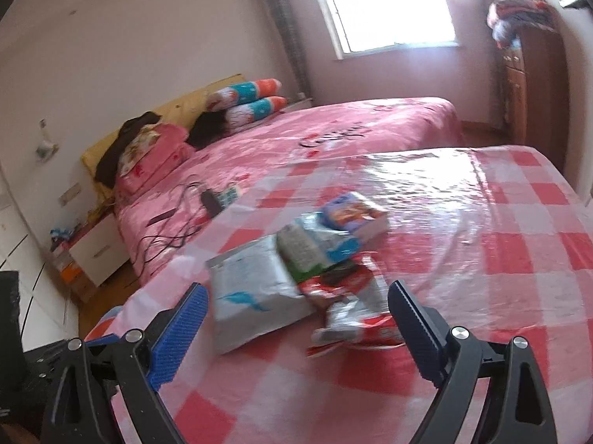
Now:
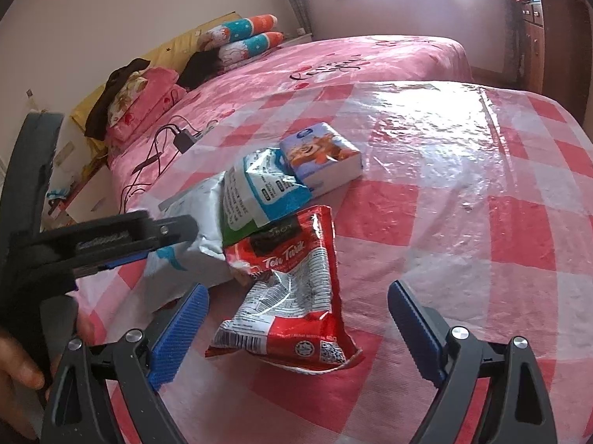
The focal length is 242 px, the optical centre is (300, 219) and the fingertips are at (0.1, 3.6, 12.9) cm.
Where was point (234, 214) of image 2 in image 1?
[303, 260]
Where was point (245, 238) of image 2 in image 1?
[315, 276]
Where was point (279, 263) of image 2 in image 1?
[347, 290]
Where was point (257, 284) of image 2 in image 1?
[335, 304]
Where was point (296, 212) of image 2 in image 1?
[351, 256]
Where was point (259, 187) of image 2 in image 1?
[320, 239]
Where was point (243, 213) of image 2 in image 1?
[310, 259]
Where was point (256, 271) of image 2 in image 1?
[332, 295]
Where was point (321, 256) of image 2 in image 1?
[379, 281]
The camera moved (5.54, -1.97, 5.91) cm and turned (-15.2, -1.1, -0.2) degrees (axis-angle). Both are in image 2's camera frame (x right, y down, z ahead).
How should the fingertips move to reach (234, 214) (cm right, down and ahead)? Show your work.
In image 1: (303, 260)
Lens distortion: small
Corrected for the turn = (303, 260) rotated by (15.2, 1.1, 0.2) degrees = (308, 195)
Disparity in x = 308 - 234 = 74 px
Pixels from centre = 308 - 300 = 8 px
Depth = (focal length * move right - pixels from centre * move ahead) / disparity = (242 * 5.54 - 8 * 5.91) / 74 = (1340.68 - 47.28) / 74 = 1293.4 / 74 = 17.5 cm
Right of the camera: about -4.9 cm
Down from the camera: about -0.4 cm
Offset = (right, down, depth) - fingertips = (-4.9, -0.4, 17.5) - (0.1, 3.6, 12.9) = (-5.0, -4.0, 4.6) cm
If I closed now, would that point be between the fingertips? no
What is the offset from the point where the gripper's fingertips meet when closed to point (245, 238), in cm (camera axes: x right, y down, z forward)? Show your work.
In image 1: (315, 276)
Lens distortion: small
Corrected for the turn = (315, 276) rotated by (15.2, 1.1, 0.2) degrees = (319, 211)
Disparity in x = 319 - 245 = 74 px
Pixels from centre = 319 - 300 = 19 px
Depth = (focal length * move right - pixels from centre * move ahead) / disparity = (242 * 5.54 - 19 * 5.91) / 74 = (1340.68 - 112.29) / 74 = 1228.39 / 74 = 16.6 cm
Right of the camera = (x - centre x) * depth / focal length = (245 - 300) * 16.6 / 242 = -3.8 cm
Down from the camera = (y - centre y) * depth / focal length = (238 - 219) * 16.6 / 242 = 1.3 cm
Offset = (right, down, depth) - fingertips = (-3.8, 1.3, 16.6) - (0.1, 3.6, 12.9) = (-3.9, -2.3, 3.7) cm
If I closed now, would that point be between the fingertips? no
